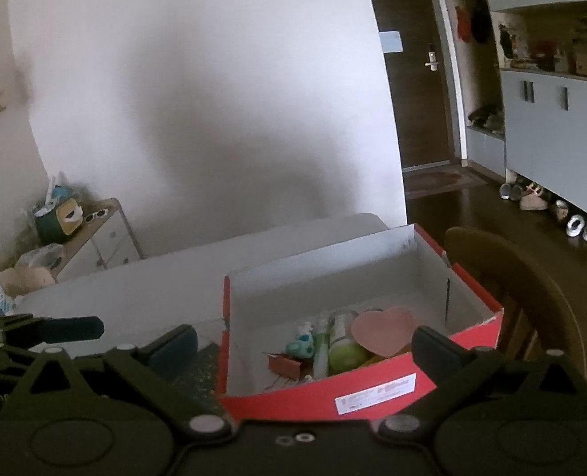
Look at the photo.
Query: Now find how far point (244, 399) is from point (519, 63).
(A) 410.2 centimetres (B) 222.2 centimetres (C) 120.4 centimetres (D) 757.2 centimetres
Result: B
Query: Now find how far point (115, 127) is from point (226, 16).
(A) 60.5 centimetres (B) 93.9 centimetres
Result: A
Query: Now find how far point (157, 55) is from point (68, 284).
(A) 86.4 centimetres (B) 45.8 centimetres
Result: A
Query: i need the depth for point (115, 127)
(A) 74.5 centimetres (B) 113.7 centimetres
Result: B
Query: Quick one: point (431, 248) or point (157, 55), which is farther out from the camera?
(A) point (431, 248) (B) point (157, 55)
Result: B
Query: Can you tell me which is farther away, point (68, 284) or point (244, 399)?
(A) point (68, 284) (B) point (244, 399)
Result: A
